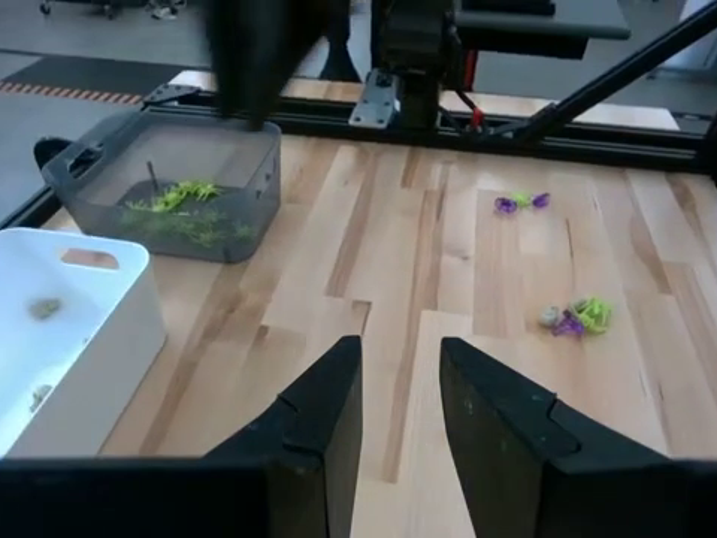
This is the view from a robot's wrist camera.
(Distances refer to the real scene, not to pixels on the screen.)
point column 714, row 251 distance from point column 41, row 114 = 10.1 ft.
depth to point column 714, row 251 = 1.5 ft.
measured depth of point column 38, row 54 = 10.6 ft.
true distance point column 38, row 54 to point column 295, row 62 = 12.8 ft.
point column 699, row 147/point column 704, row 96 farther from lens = Point column 704, row 96.
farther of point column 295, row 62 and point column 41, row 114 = Point column 41, row 114.
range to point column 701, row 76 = 9.2 ft.
